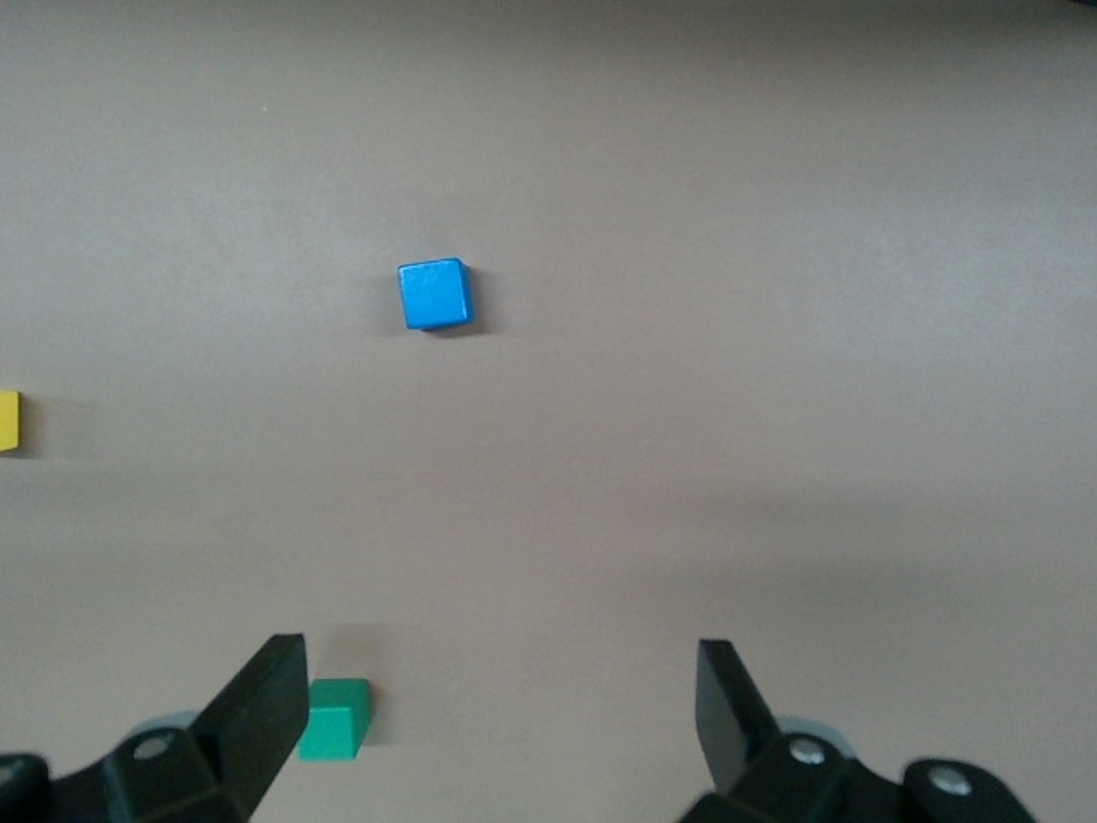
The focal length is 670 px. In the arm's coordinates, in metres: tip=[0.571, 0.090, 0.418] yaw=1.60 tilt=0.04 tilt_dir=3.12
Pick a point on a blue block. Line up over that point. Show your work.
Blue block: at (436, 290)
Spot straight below the gripper: (535, 445)
Gap right in the picture ≈ -0.075 m
Gap up in the picture ≈ 0.130 m
Picture right, in the arm's axes = (cos(yaw), sin(yaw)) = (cos(1.60), sin(1.60)) = (-0.029, 1.000)
Picture up, in the arm's axes = (-sin(yaw), cos(yaw)) = (-1.000, -0.029)
Move = gap right × picture right + gap up × picture up = -0.075 × (-0.029, 1.000) + 0.130 × (-1.000, -0.029) = (-0.128, -0.079) m
Target = tip + move = (0.571, 0.090) + (-0.128, -0.079) = (0.443, 0.011) m
Distance to move = √((-0.128)² + (-0.079)²) = 0.150 m
Lined up before moving (within 0.02 m)? 0.150 ≥ 0.02, so no
